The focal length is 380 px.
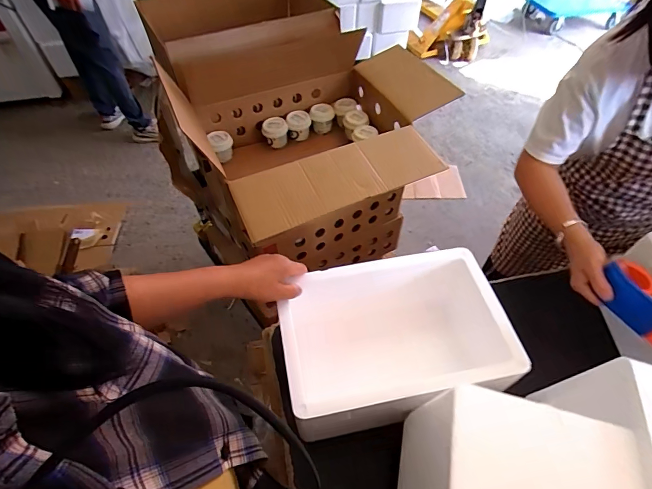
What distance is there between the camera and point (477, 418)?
407 mm

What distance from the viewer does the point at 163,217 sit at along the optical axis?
6.599 feet

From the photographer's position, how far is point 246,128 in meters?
1.045

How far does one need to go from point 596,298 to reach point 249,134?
883 mm

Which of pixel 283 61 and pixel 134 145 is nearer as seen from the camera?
pixel 283 61

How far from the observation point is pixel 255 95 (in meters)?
1.004

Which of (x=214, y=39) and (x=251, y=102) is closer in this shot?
(x=214, y=39)

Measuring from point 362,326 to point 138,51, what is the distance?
7.877 feet

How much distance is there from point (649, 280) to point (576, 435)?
1.143 ft

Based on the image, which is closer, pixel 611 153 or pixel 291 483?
pixel 291 483

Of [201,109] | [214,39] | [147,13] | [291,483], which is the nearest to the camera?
[291,483]

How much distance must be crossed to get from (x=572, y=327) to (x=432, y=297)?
359 mm

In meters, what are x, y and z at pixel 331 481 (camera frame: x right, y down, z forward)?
(0.008, 0.364, 0.583)

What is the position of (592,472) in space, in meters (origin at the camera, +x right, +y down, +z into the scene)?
(0.273, 0.234, 0.388)

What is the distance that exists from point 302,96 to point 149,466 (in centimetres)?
97.5

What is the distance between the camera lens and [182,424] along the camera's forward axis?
0.931ft

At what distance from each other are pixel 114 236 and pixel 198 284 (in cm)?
170.6

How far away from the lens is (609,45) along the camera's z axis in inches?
24.92

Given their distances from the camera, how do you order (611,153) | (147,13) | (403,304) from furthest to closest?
(147,13) → (611,153) → (403,304)

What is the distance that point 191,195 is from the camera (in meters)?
1.319

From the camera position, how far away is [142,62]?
2.367 meters

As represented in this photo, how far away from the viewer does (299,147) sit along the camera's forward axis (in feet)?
3.582

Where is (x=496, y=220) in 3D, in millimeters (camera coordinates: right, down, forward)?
(916, -128, 2040)
